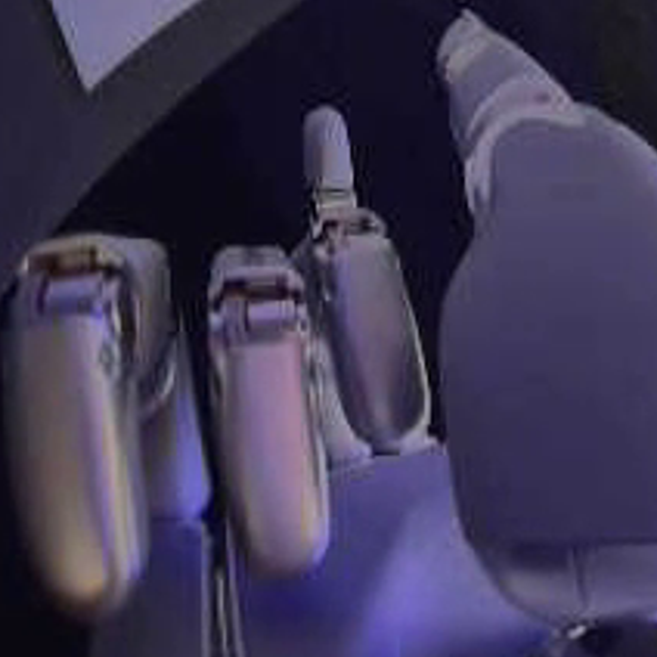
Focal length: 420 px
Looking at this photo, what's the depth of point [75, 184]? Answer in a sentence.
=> The distance from the camera to point [75, 184] is 245mm.
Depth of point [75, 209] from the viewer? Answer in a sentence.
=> In camera coordinates, point [75, 209] has a depth of 264mm.
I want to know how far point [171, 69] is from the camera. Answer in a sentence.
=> In this image, the depth of point [171, 69] is roughly 253mm.
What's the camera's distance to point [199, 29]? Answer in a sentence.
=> From where the picture was taken, point [199, 29] is about 247mm away.
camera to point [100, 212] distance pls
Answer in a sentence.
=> Point [100, 212] appears at a camera distance of 277mm.
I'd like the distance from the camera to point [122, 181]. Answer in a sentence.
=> Seen from the camera, point [122, 181] lies at a depth of 281mm.
